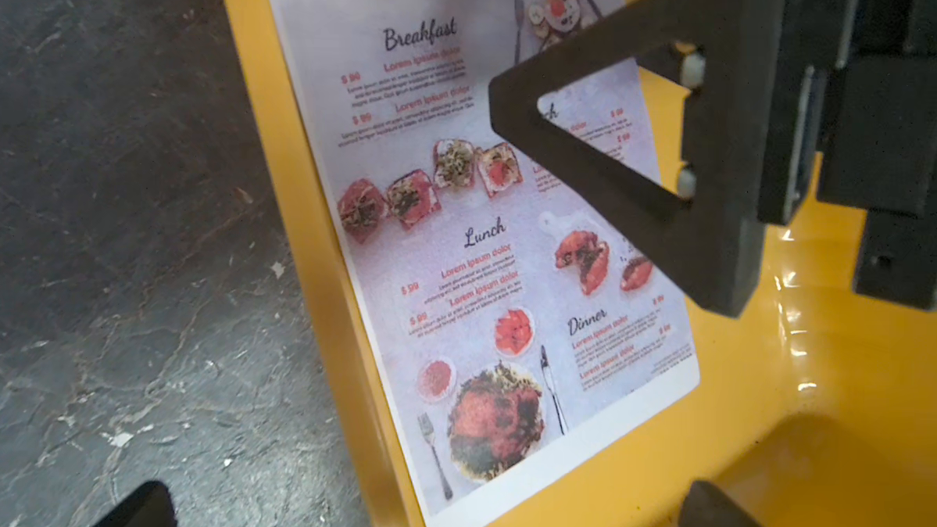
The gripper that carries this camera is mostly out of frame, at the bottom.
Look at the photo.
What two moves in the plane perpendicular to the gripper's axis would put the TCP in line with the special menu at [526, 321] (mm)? 41 mm right, 39 mm down.
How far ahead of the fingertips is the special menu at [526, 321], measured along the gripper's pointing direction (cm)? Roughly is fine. 10 cm.
